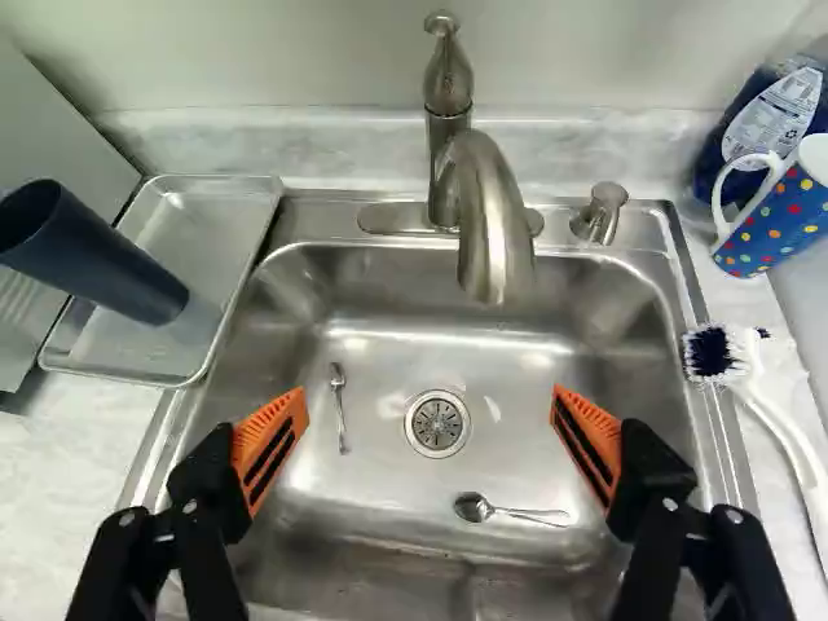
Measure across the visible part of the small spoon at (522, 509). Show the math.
Physical size ≈ 16.7 cm
Edge pixels: (454, 506), (566, 512)
Apparent size = √((566 − 454)² + (512 − 506)²) = 112 px
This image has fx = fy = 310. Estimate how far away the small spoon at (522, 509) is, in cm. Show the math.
Distance = focal length × physical size ÷ apparent size = 310 × 16.7 ÷ 112 = 46.2 cm
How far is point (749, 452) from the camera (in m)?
0.311
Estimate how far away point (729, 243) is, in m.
0.359
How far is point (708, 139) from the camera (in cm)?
36.8
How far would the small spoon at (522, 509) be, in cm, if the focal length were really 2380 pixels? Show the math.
Distance = focal length × physical size ÷ apparent size = 2380 × 16.7 ÷ 112 = 354.9 cm
